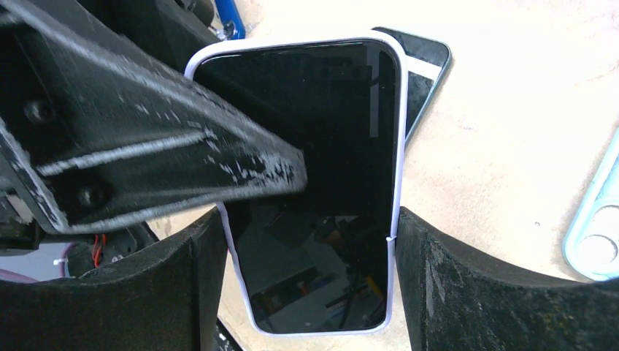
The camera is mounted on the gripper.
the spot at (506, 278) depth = 6.7 cm
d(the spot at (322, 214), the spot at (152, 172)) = 6.4 cm
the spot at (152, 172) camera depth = 10.5 cm
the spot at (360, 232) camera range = 13.2 cm
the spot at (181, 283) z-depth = 9.1 cm
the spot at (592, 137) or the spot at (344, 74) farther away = the spot at (592, 137)
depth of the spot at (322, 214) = 12.9 cm
